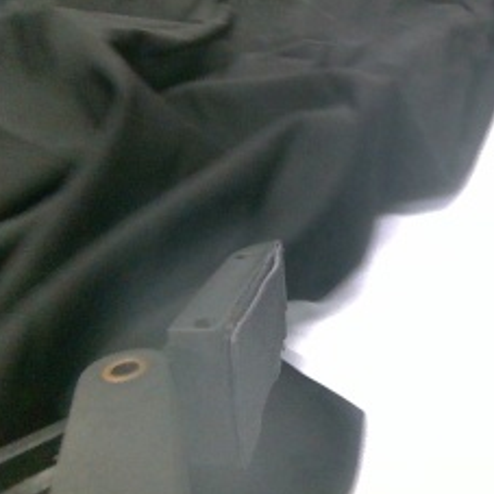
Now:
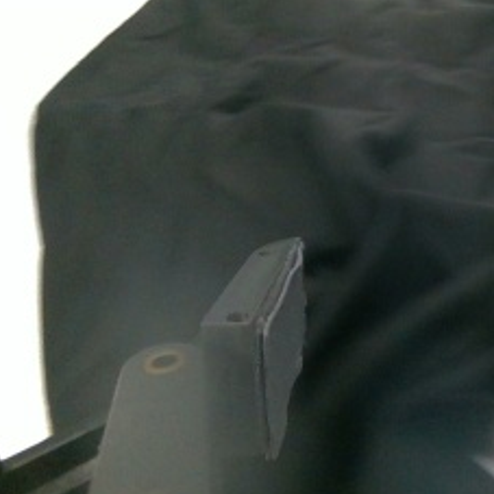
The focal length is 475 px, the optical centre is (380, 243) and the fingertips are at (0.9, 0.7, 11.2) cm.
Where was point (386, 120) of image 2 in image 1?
[178, 28]
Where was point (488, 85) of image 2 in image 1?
out of view
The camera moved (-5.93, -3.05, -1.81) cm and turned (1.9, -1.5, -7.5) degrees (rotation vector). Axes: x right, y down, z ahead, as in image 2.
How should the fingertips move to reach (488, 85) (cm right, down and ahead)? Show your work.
Same point in image 1: out of view, so can't triangulate
Depth by eye ≈ 23.2 cm
Right of the camera = (x − centre x) × depth / focal length = (488 − 380) × 23.2 / 475 = 5.3 cm
Down from the camera = (y − centre y) × depth / focal length = (85 − 243) × 23.2 / 475 = -7.7 cm
From the fingertips = (right, down, depth) − fingertips = (5.3, -7.7, 23.2) − (0.9, 0.7, 11.2) = (4.4, -8.4, 12.0) cm
Between the fingers? no
